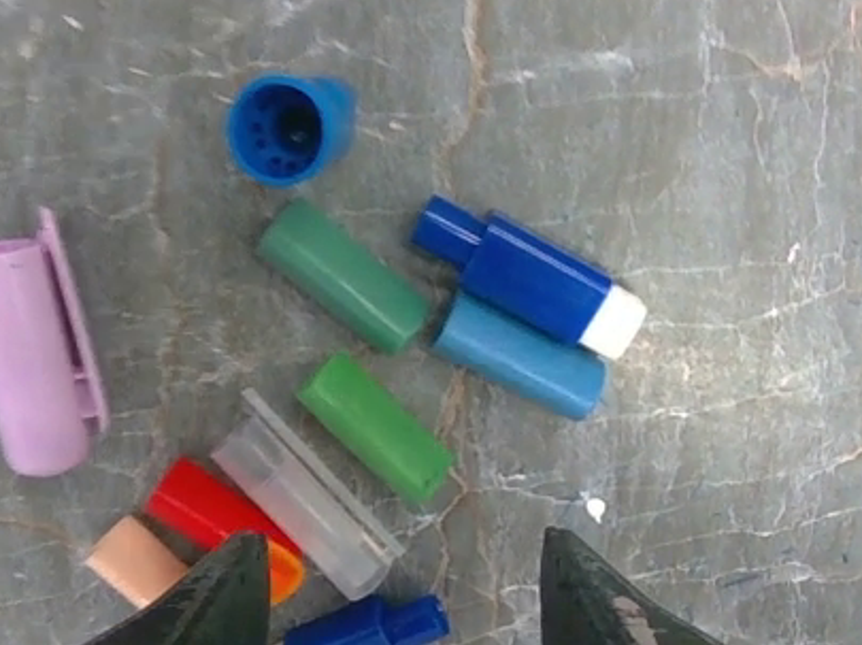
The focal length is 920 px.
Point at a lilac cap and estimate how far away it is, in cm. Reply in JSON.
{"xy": [13, 277], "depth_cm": 14.8}
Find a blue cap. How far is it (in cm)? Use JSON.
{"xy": [548, 369], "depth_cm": 15.9}
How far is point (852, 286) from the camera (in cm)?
16.2
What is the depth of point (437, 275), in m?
0.16
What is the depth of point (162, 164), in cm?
16.0
